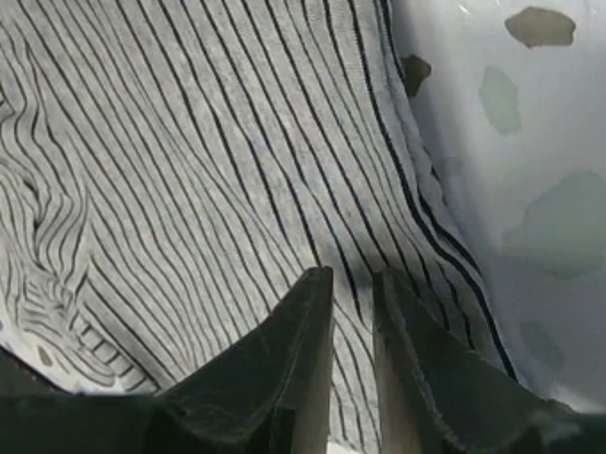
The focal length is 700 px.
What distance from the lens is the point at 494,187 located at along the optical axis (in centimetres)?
11.8

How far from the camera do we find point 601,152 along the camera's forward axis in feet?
0.331

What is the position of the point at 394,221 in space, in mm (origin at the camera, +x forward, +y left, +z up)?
(139, -18, 1)

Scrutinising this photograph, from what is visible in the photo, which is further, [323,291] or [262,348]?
[323,291]

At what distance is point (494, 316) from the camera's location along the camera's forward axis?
135mm

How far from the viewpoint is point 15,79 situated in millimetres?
211

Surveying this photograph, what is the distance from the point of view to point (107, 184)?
0.677 ft

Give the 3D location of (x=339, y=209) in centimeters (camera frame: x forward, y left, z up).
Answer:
(14.9, -0.8, 0.4)

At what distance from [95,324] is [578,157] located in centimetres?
19.9

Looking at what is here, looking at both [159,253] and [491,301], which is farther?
[159,253]

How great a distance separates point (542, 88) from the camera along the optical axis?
102 mm

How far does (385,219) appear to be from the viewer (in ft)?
0.461

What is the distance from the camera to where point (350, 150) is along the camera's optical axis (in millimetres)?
137

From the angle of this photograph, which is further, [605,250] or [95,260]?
[95,260]

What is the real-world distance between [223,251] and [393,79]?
0.277 ft

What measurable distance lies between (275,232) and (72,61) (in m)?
0.072

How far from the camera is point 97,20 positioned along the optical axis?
0.559 ft

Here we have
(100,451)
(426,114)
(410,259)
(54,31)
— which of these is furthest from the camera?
(54,31)

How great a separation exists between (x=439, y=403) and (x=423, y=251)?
0.064 m

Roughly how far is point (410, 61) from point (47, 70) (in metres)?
0.121

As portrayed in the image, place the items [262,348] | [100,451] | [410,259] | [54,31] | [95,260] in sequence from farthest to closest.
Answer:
[95,260]
[54,31]
[410,259]
[262,348]
[100,451]

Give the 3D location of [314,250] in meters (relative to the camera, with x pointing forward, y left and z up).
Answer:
(0.162, -0.003, -0.005)

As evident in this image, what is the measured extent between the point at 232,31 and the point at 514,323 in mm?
80
